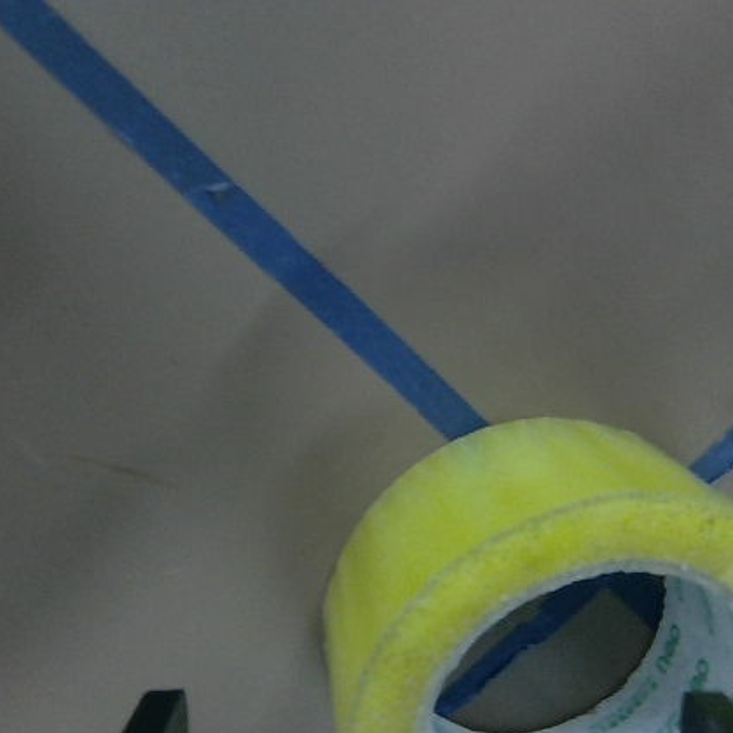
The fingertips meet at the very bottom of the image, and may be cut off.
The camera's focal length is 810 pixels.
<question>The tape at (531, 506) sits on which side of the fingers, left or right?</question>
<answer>From what I can see, right.</answer>
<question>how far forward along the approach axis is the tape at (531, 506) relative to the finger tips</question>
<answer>I'd say 0.011 metres.</answer>
